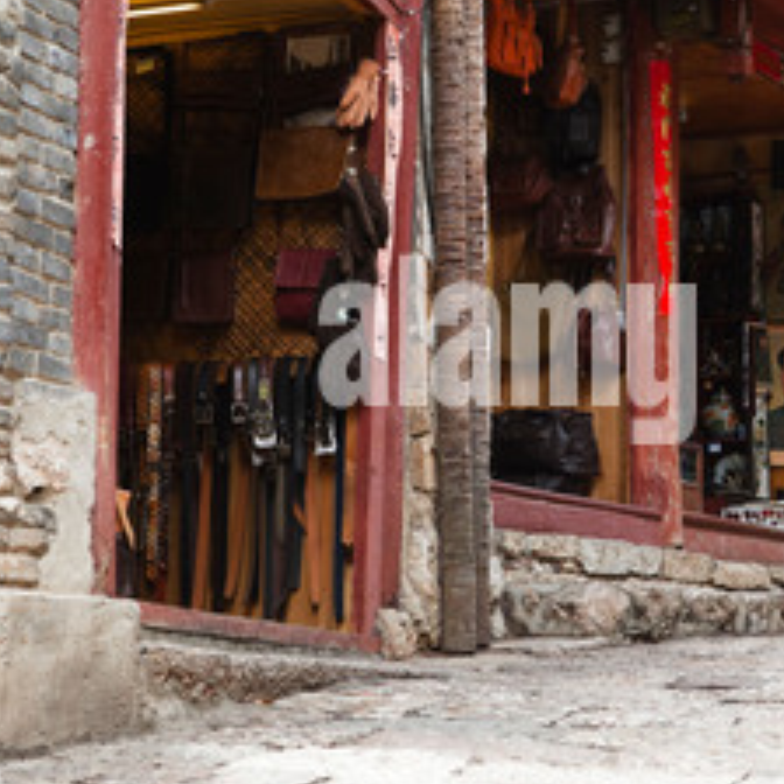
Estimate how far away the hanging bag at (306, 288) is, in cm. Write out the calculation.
Edges: (306, 247), (306, 329)
Actual size: about 34.5 cm
Size in the image = 329 - 247 = 82 px
Focal length: about 1780 px
Depth = focal length * actual size / size in the image = 1780 * 34.5 / 82 = 748.9 cm
